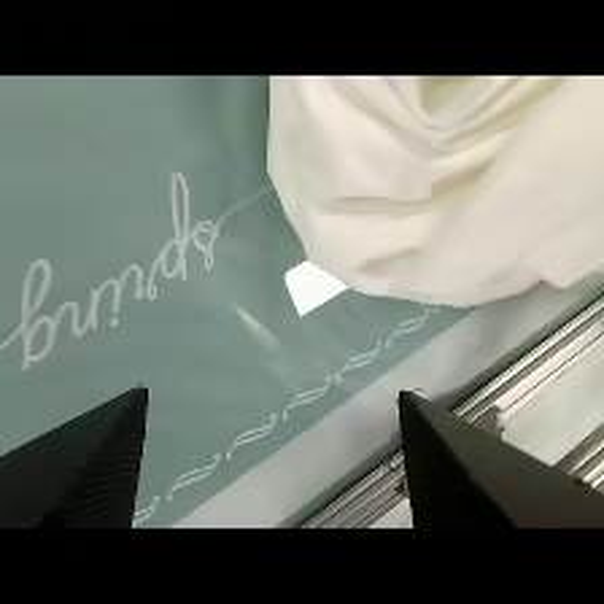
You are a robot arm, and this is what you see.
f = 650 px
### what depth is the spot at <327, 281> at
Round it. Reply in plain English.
The spot at <327, 281> has a depth from the camera of 32 centimeters.

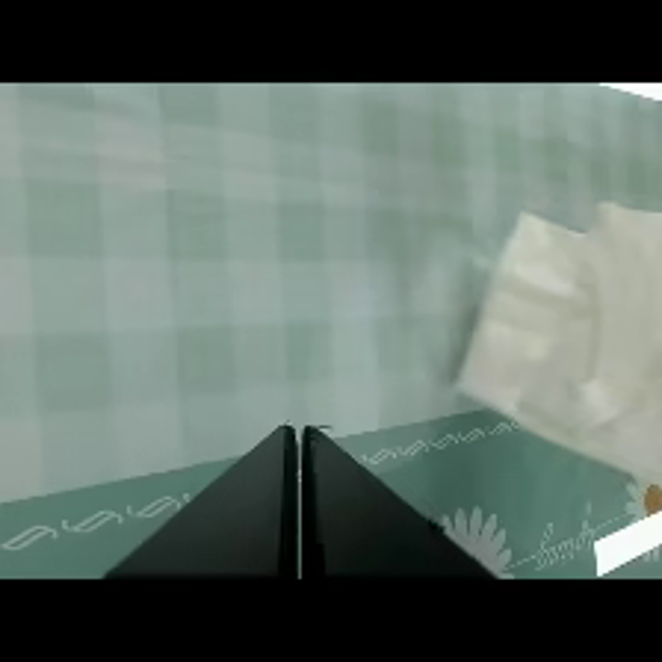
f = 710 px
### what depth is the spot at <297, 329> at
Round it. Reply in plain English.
The spot at <297, 329> has a depth from the camera of 45 centimeters.

